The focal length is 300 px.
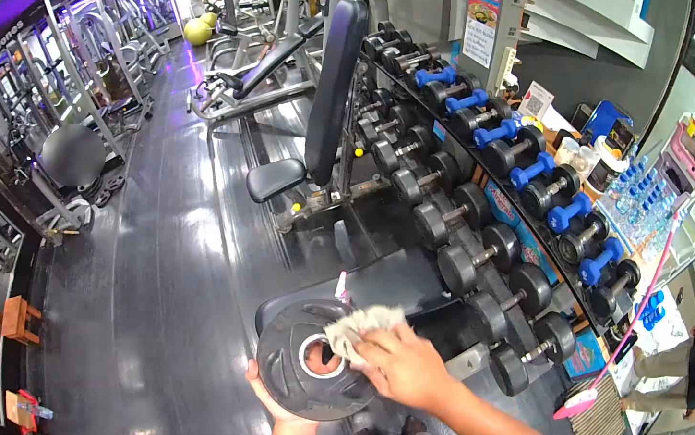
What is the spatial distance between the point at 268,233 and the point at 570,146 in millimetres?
1876

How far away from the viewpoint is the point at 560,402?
1166 millimetres

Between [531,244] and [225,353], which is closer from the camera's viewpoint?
[225,353]

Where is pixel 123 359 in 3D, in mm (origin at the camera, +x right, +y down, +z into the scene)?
(-1500, 953, 1396)

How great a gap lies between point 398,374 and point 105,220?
310.9 centimetres

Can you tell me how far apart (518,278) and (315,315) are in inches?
33.62

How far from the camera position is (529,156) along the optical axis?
1.002 meters

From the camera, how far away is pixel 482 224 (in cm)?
113.9

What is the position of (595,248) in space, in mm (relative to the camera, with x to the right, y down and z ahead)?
(897, 104, 787)

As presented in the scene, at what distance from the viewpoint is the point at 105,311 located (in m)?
1.617

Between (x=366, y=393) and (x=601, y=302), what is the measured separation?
0.934 metres

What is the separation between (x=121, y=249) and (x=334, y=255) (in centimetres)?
187.5

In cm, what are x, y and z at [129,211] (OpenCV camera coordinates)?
(-212.9, -7.3, 233.5)

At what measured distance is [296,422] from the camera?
340 mm

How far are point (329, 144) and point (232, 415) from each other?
1517mm

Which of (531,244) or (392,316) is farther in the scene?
(531,244)

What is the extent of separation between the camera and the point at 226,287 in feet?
5.626

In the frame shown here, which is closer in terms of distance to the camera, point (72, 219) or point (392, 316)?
point (392, 316)

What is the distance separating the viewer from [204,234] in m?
2.033

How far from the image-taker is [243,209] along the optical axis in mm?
2129

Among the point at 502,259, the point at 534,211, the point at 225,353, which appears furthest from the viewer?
the point at 225,353

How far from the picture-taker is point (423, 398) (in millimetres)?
316

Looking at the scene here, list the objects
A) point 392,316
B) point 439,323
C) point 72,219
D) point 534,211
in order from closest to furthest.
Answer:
point 392,316, point 534,211, point 439,323, point 72,219
